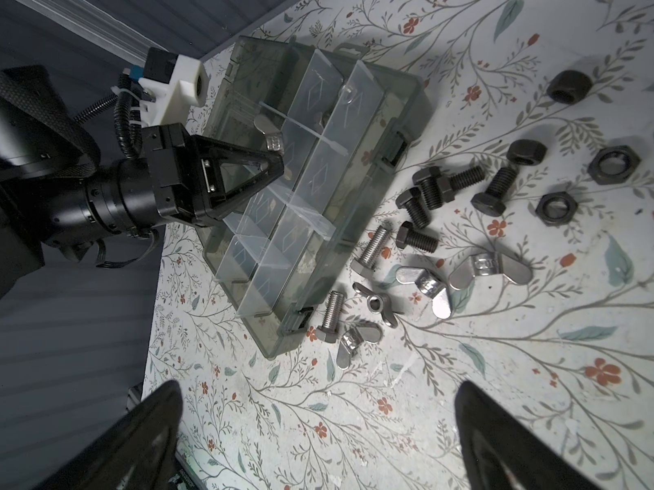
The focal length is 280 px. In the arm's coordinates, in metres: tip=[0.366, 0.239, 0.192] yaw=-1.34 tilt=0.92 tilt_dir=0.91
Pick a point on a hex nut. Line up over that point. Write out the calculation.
Hex nut: pixel (620, 157)
Spot straight below the gripper: (451, 337)
Error right in the image ≈ 0.114 m
Error up in the image ≈ 0.113 m
Image right, in the arm's axes = (cos(yaw), sin(yaw)) = (cos(-1.34), sin(-1.34)) = (0.229, -0.973)
Image up, in the arm's axes = (-sin(yaw), cos(yaw)) = (0.973, 0.229)
Move = error right * image right + error up * image up = 0.114 * (0.229, -0.973) + 0.113 * (0.973, 0.229) = (0.136, -0.085) m
New position = tip + move = (0.366, 0.239) + (0.136, -0.085) = (0.502, 0.154) m
Distance to move = sqrt(0.136^2 + (-0.085)^2) = 0.160 m
Lined up before moving (within 0.02 m)? 0.160 >= 0.02, so no
